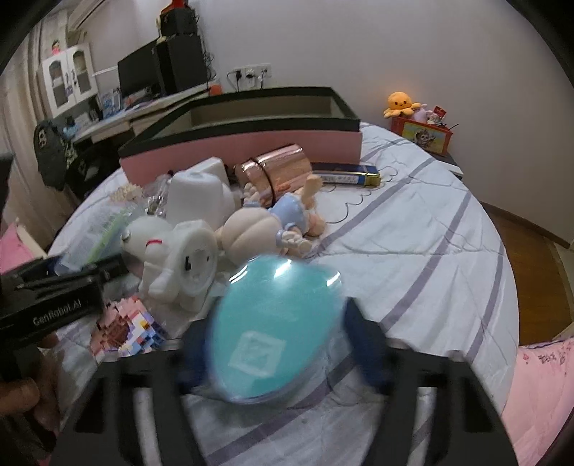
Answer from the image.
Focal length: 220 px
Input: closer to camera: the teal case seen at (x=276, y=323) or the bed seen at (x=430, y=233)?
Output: the teal case
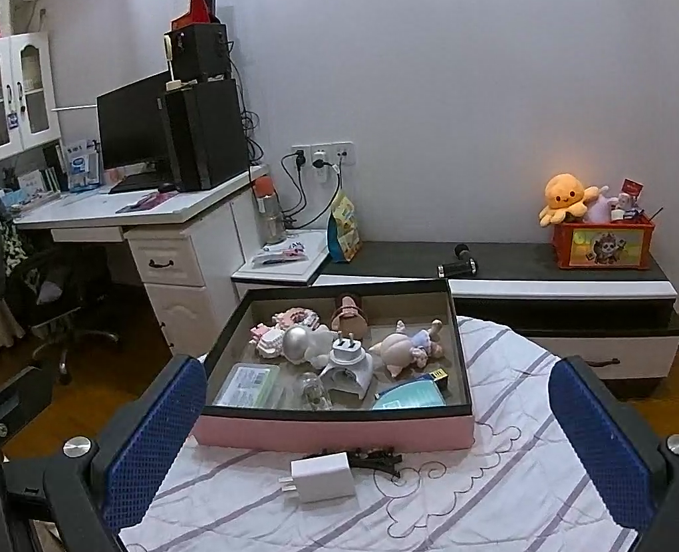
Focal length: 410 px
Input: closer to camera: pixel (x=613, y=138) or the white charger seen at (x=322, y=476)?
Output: the white charger seen at (x=322, y=476)
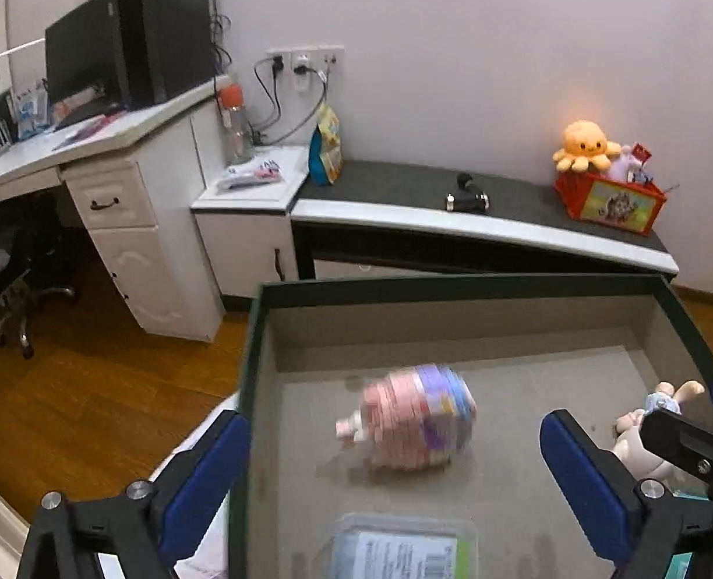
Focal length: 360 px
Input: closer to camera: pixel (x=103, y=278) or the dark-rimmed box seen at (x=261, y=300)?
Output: the dark-rimmed box seen at (x=261, y=300)
